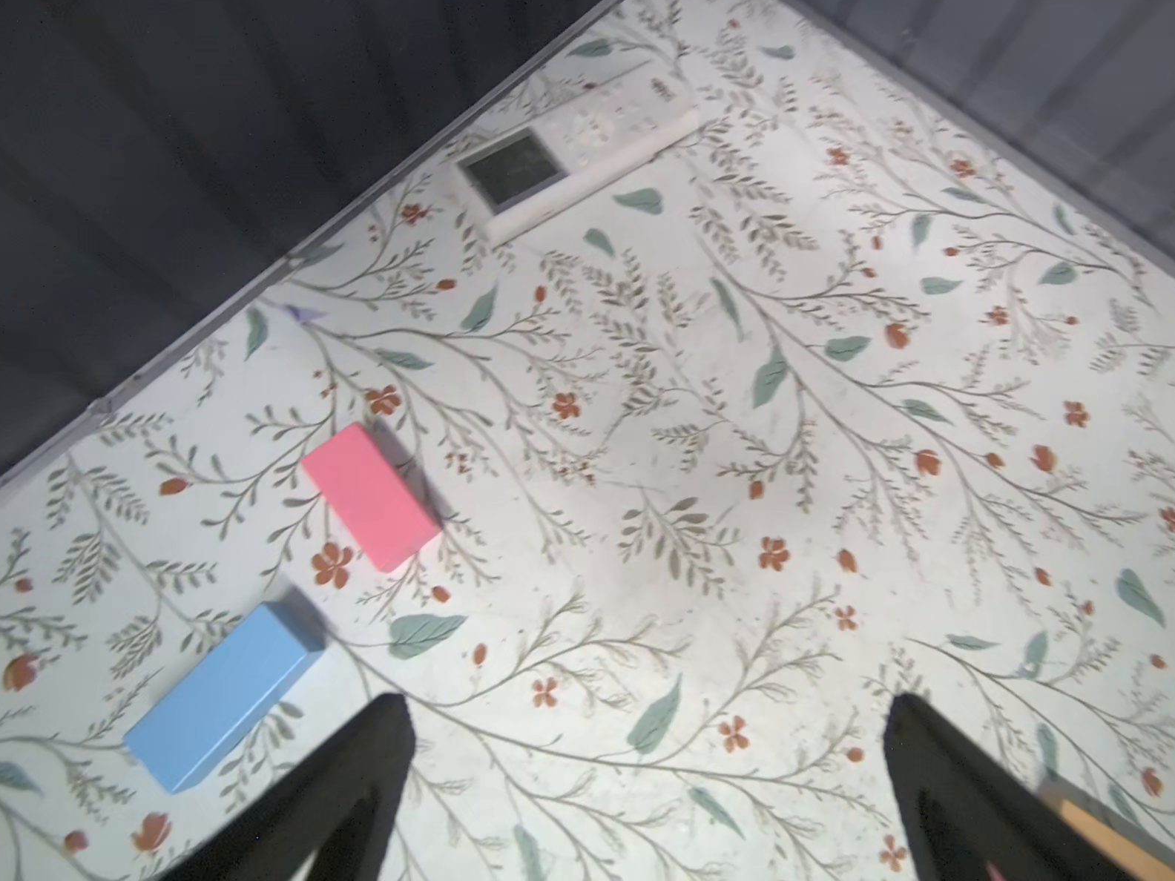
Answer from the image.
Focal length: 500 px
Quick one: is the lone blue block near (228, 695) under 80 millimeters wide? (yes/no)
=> yes
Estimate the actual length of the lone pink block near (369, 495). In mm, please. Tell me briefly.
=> It measures roughly 63 millimeters.
